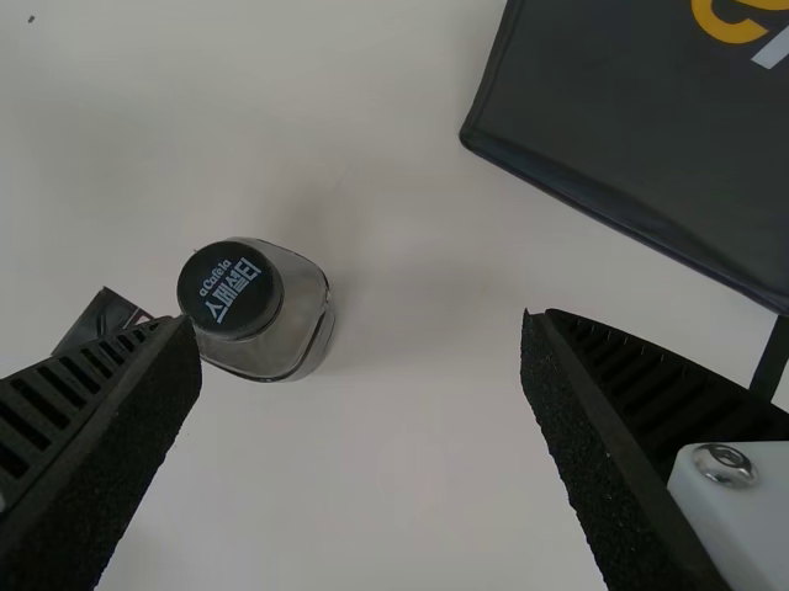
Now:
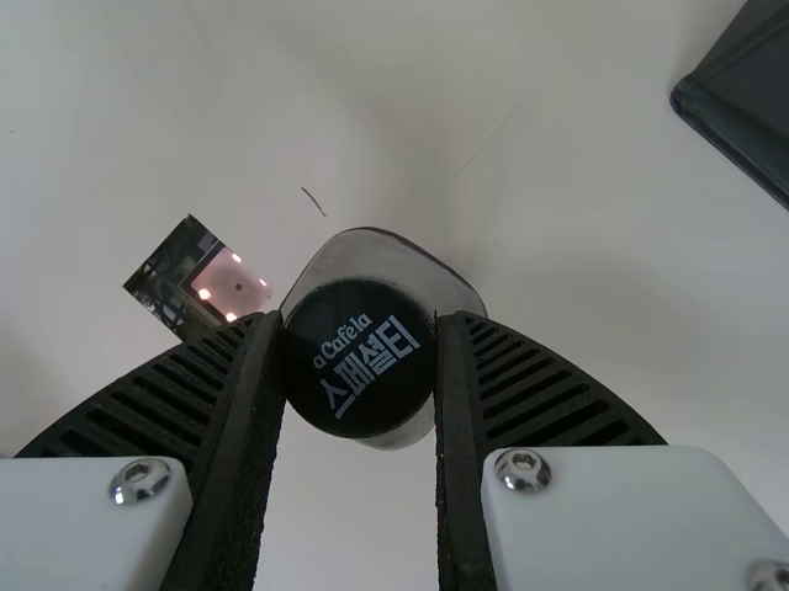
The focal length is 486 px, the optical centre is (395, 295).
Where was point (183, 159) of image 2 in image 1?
[94, 244]
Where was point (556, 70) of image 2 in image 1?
[375, 134]
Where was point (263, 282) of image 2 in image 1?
hidden
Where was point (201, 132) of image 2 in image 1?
[108, 222]
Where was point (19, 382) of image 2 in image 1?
out of view
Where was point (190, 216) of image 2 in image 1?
[105, 288]
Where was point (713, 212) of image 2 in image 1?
[511, 213]
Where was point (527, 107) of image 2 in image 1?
[358, 163]
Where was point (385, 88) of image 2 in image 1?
[249, 166]
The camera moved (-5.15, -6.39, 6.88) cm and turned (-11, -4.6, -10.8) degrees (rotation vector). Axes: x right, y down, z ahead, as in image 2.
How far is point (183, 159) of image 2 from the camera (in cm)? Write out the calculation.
Match in image 1: (94, 244)
Lens distortion: small
With the camera's turn undone = (94, 244) rotated by (11, 4.6, 10.8) degrees = (156, 98)
Disparity in y = 98 - 159 = -61 px
Pixels from centre = 98 - 295 = -197 px
Depth = (focal length * move down - pixels from centre * move ahead) / disparity = (486 * (-6.39) - (-197) * 6.88) / (-61) = (-3105.54 - (-1355.36)) / (-61) = -1750.18 / (-61) = 28.7 cm
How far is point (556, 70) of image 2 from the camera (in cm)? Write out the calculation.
Match in image 1: (375, 134)
Lens distortion: small
With the camera's turn undone = (375, 134) rotated by (11, 4.6, 10.8) degrees = (457, 25)
Disparity in x = 457 - 556 = -99 px
Pixels from centre = 457 - 395 = 62 px
Depth = (focal length * move right - pixels from centre * move ahead) / disparity = (486 * (-5.15) - 62 * 6.88) / (-99) = (-2502.9 - 426.56) / (-99) = -2929.46 / (-99) = 29.6 cm
